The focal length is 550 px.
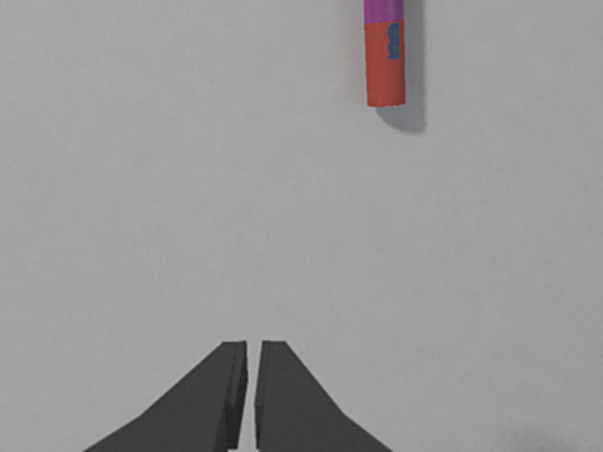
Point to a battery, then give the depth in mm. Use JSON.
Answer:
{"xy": [384, 52], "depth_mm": 192}

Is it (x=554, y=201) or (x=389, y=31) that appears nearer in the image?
(x=389, y=31)

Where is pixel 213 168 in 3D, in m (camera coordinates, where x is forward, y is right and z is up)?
(0.221, -0.035, 0.023)

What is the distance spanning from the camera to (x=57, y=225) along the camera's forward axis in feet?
0.751

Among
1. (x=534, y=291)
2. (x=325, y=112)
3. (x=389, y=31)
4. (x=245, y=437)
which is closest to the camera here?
(x=389, y=31)

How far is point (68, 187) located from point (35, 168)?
0.58 inches

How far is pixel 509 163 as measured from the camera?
8.59 inches

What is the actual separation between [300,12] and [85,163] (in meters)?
0.103

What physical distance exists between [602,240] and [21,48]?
0.796ft

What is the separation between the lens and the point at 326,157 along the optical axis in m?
0.218

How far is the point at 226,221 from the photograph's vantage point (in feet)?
0.746

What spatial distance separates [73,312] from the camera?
242mm

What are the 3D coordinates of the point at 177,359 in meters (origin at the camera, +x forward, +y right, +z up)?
(0.248, -0.056, -0.060)

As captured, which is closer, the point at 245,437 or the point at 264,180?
the point at 264,180

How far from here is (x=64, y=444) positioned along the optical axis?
10.39 inches

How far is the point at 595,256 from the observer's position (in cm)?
23.0

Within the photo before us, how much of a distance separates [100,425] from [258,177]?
0.471ft

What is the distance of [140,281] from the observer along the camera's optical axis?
0.776 ft
